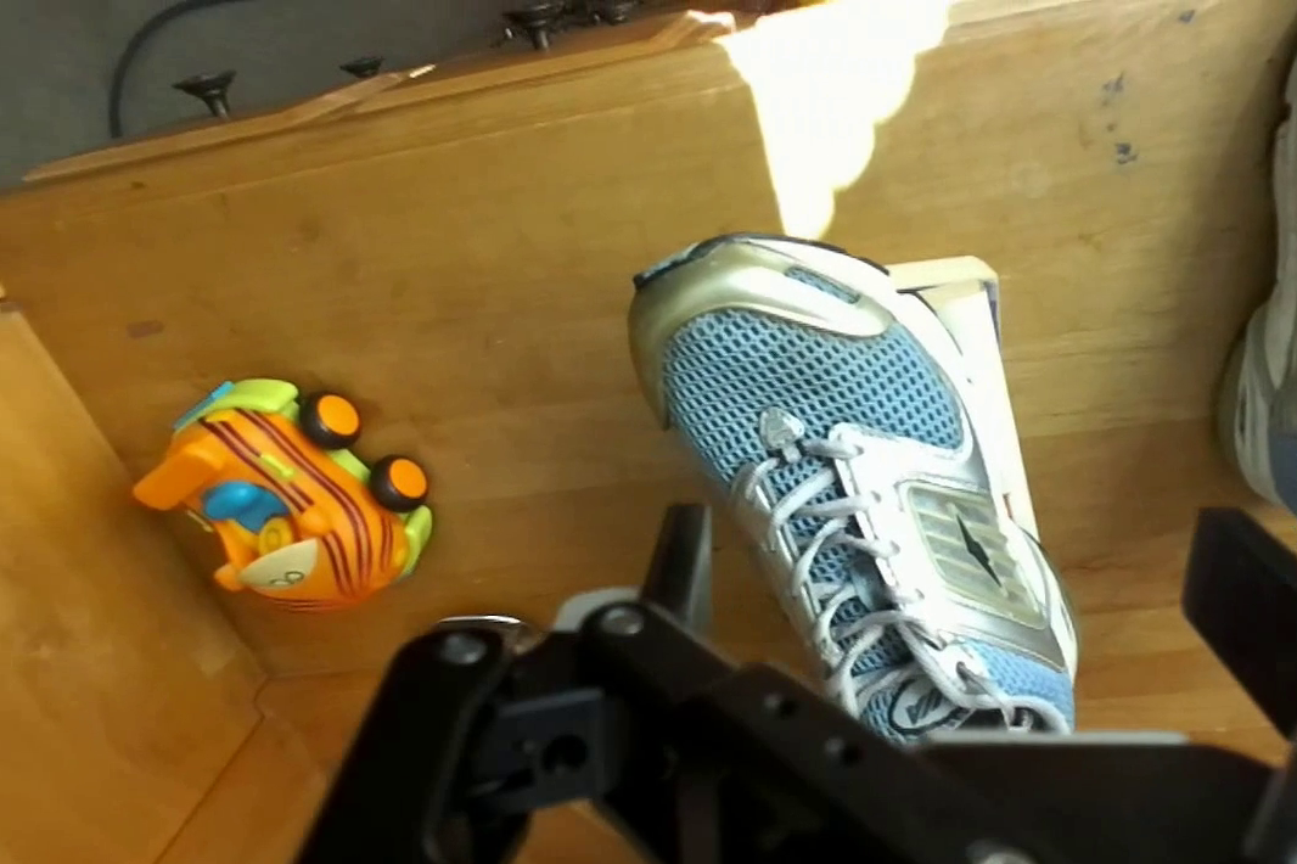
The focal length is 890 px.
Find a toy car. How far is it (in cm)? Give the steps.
Pixel: (310, 487)
Endpoints: (191, 409), (387, 586)
Size in pixels = √((387 - 191)² + (586 - 409)²) = 264 px
Real size ≈ 11.7 cm
Depth = focal length · real size / size in pixels = 890 · 11.7 / 264 = 39.4 cm
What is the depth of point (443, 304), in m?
0.403
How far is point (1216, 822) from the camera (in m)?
0.084
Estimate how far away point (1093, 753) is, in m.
0.094
